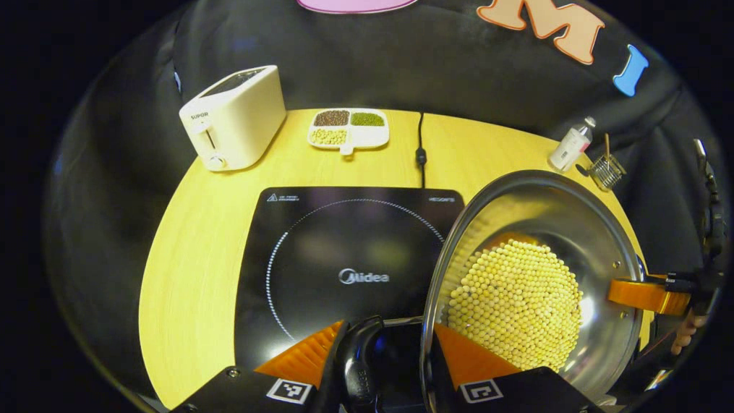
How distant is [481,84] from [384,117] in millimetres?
252

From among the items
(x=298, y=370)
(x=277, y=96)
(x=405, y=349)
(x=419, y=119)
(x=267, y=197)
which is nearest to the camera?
(x=298, y=370)

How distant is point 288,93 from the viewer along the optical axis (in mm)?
454

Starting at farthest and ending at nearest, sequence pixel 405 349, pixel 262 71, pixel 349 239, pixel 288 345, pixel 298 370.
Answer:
pixel 262 71 > pixel 349 239 > pixel 288 345 > pixel 405 349 > pixel 298 370

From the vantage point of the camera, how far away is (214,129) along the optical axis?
27.6 centimetres

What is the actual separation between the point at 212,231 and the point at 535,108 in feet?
2.51

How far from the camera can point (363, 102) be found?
489 millimetres

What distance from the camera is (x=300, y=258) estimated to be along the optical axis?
22.6 centimetres

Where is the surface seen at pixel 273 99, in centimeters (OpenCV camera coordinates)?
(-18.4, -24.0, 38.0)

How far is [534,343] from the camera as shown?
0.12 metres

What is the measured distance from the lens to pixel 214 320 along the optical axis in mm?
207

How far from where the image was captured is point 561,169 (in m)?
0.41

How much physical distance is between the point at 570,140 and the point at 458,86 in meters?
0.30

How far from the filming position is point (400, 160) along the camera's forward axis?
15.61 inches

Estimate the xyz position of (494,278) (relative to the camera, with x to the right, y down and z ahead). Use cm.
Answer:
(10.9, 6.8, 16.7)

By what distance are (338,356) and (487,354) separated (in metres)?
0.07

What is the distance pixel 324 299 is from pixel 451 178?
0.988 feet

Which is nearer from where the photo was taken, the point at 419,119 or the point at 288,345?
the point at 288,345

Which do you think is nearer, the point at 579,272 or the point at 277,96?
the point at 579,272

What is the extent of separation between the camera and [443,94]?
459 millimetres

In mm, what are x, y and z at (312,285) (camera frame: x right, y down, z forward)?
(-55, 86, 209)

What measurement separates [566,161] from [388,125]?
43.4 cm

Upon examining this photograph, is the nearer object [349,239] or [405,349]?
[405,349]
